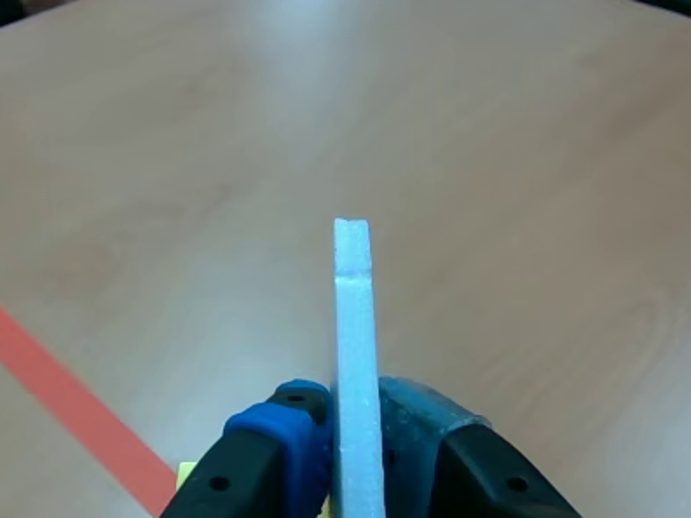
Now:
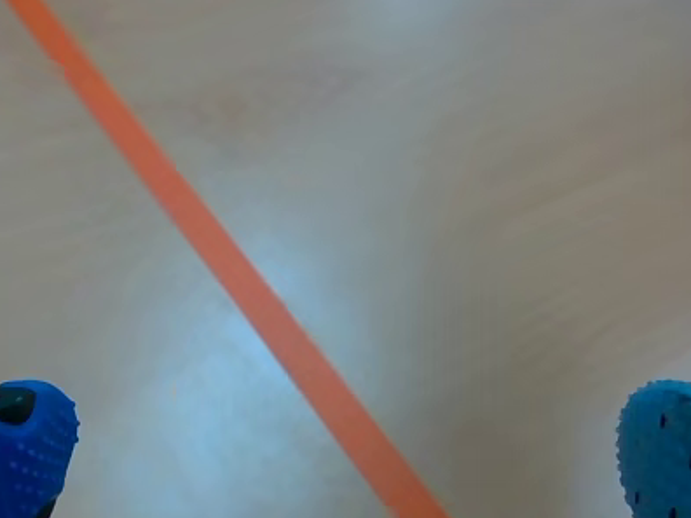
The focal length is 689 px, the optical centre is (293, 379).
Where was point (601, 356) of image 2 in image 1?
[534, 438]
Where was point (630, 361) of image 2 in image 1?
[568, 435]
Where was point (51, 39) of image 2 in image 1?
out of view
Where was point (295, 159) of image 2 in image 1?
[165, 299]
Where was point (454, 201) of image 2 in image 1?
hidden
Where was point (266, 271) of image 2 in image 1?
[147, 433]
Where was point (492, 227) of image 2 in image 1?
[388, 321]
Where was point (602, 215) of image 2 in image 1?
[503, 278]
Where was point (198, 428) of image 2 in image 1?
out of view
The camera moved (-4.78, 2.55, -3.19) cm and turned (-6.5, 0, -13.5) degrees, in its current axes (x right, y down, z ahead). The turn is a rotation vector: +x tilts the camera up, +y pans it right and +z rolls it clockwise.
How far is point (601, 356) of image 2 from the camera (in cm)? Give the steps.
Same point in image 1: (534, 438)
Lens distortion: small
With the camera's turn undone = (534, 438) rotated by (6.5, 0, 13.5) degrees = (521, 415)
Shift in x = 521 - 601 = -80 px
Pixels from centre = 521 - 293 = 228 px
Depth = (focal length · move right - pixels from centre · move ahead) / shift = (689 · (-4.78) - 228 · (-3.19)) / (-80) = (-3293.42 - (-727.32)) / (-80) = -2566.1 / (-80) = 32.1 cm
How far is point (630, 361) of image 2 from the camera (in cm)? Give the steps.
Same point in image 1: (568, 435)
Lens distortion: small
With the camera's turn undone = (568, 435) rotated by (6.5, 0, 13.5) degrees = (554, 420)
Shift in x = 554 - 630 = -76 px
Pixels from centre = 554 - 293 = 261 px
Depth = (focal length · move right - pixels from centre · move ahead) / shift = (689 · (-4.78) - 261 · (-3.19)) / (-76) = (-3293.42 - (-832.59)) / (-76) = -2460.83 / (-76) = 32.4 cm
